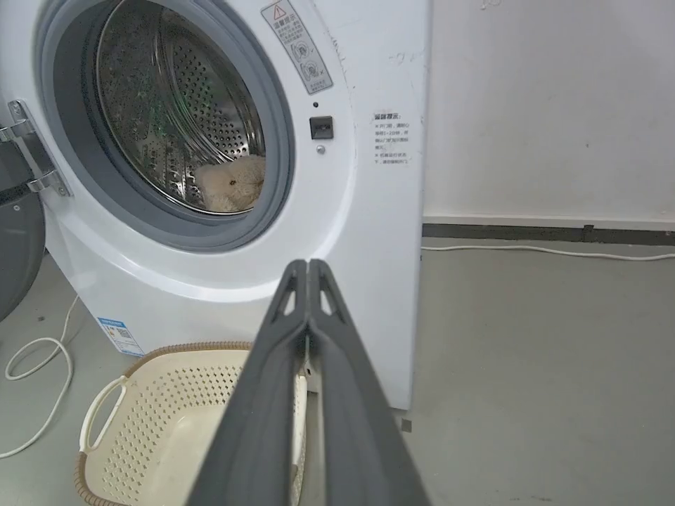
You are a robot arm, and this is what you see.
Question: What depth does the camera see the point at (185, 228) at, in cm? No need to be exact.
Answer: 49 cm

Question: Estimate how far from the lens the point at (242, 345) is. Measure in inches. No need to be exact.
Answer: 21 in

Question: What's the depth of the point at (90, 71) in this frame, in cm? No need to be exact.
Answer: 41 cm

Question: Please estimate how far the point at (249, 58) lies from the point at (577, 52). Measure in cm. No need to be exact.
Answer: 70 cm

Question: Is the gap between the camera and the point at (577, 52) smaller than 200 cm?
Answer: Yes

